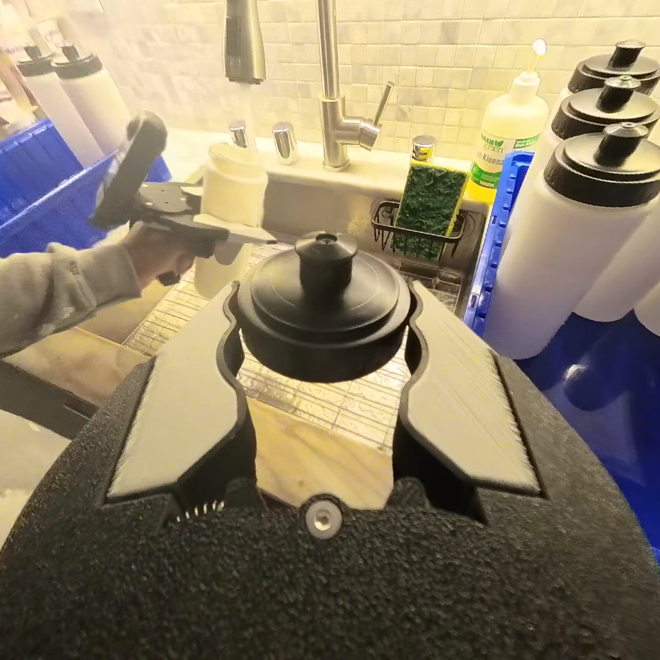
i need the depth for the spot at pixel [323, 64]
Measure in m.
0.465 meters
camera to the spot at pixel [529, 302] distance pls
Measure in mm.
279 millimeters
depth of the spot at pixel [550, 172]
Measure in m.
0.215 meters
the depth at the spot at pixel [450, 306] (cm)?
60.1 centimeters
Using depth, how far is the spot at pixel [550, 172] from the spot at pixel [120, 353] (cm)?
47.6 centimeters
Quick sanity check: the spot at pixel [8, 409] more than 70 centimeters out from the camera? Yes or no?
no
